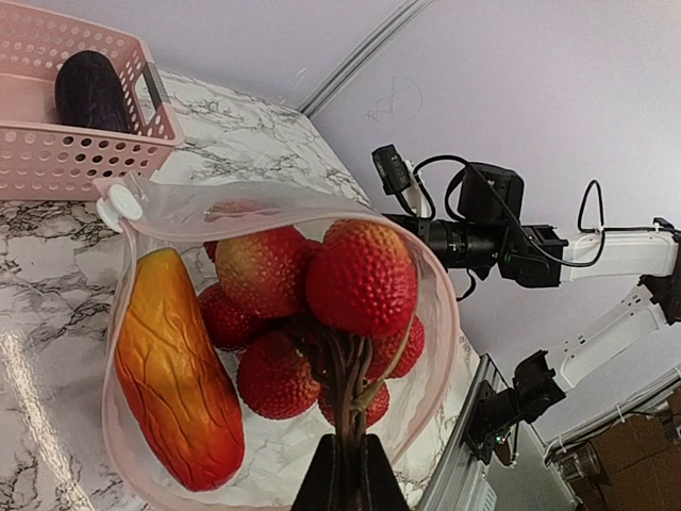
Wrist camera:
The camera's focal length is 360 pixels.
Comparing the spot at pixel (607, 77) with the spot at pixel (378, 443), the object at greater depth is the spot at pixel (607, 77).
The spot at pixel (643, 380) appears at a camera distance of 22.5 inches.
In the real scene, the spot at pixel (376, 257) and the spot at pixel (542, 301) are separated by 27.7 inches, point to point.
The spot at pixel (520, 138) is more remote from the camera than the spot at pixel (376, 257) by 21.5 inches.
